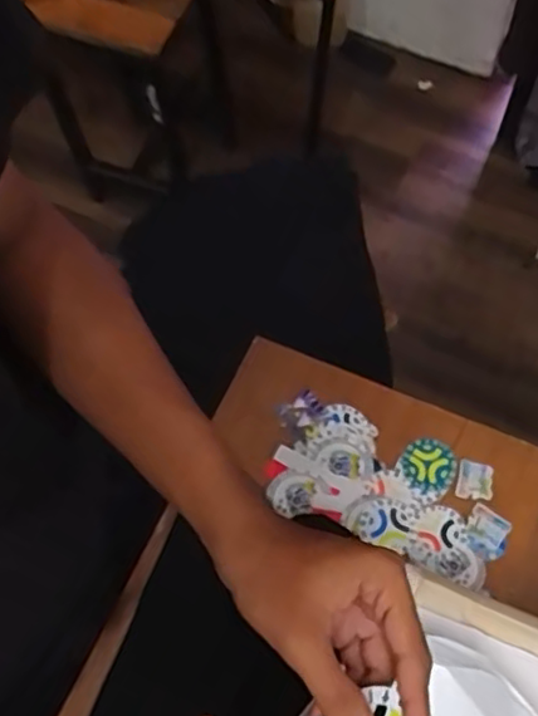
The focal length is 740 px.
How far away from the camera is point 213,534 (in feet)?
1.31

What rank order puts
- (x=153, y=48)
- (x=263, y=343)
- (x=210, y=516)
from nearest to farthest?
1. (x=210, y=516)
2. (x=263, y=343)
3. (x=153, y=48)

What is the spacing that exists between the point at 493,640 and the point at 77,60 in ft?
5.25

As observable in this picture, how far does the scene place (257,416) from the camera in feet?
2.51

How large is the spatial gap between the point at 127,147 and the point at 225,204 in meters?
0.26

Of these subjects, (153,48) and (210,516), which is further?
(153,48)

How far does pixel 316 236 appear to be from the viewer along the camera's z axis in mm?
1802

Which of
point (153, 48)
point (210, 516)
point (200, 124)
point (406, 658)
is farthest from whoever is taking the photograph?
point (200, 124)

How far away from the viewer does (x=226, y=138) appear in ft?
5.95

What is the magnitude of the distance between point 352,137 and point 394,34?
284mm

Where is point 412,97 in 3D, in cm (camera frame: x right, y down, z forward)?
(38.0, -67.8, 196.5)

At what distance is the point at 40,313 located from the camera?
1.407ft

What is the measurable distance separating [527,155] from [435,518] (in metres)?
1.50

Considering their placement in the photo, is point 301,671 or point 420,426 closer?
point 301,671

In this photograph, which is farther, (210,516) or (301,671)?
(210,516)

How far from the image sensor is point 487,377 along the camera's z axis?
5.419 feet

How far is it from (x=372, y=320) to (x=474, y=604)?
1293 millimetres

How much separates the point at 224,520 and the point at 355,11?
1885 mm

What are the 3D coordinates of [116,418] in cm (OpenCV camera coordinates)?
(-8.6, 3.6, 42.7)

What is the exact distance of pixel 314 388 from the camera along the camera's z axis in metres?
0.79

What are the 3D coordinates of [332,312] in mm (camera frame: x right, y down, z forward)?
(158, -110, 1821)

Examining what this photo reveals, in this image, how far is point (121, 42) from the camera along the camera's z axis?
1.40 meters

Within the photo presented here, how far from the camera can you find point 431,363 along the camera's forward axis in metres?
1.71
